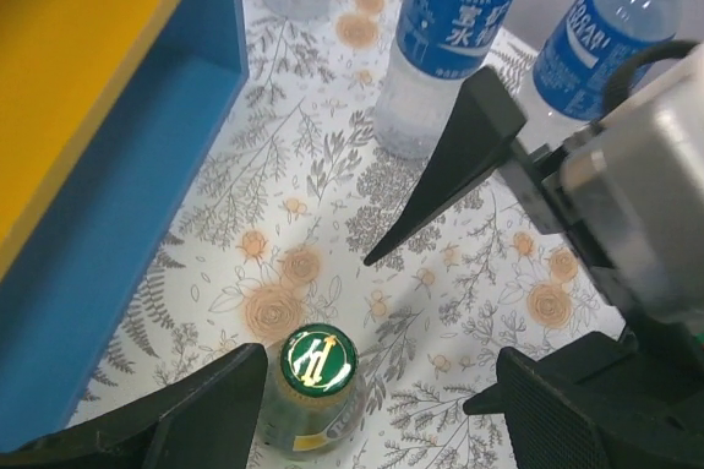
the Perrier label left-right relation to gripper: left
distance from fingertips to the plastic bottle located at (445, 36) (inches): 9
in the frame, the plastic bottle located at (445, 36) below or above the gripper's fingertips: above
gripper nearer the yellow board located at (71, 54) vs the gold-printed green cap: gold-printed green cap
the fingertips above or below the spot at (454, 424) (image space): above
